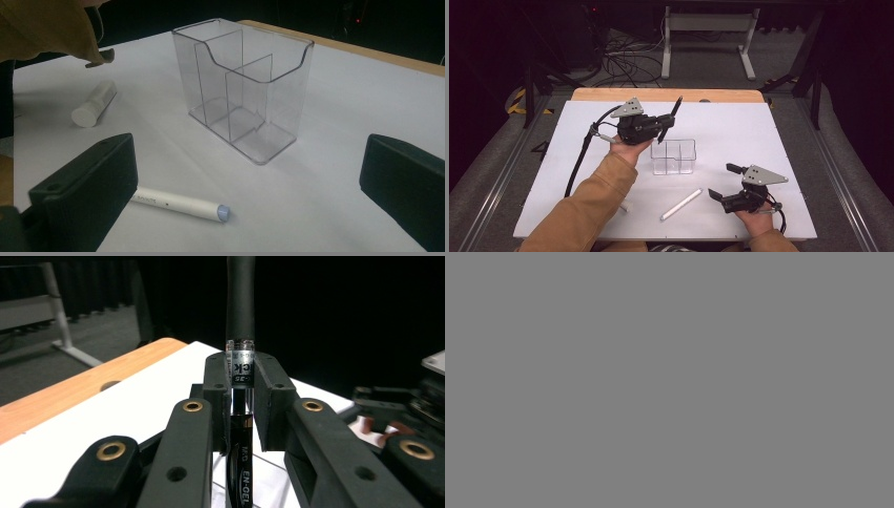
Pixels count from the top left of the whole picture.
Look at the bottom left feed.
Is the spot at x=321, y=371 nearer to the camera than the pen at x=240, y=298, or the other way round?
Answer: Going with the pen at x=240, y=298.
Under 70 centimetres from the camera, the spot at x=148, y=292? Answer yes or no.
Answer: no
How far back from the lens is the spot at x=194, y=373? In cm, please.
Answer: The spot at x=194, y=373 sits about 47.8 centimetres away.
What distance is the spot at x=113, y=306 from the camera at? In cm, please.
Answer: Somewhere near 240.9 centimetres.
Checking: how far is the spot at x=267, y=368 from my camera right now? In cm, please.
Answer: I'd estimate 9.8 centimetres.
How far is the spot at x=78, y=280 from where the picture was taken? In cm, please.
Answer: Estimated at 199.7 centimetres.
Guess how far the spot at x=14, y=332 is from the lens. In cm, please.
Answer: It's 177.8 centimetres away.
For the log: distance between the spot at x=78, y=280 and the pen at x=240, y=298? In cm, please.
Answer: That's roughly 243.9 centimetres.
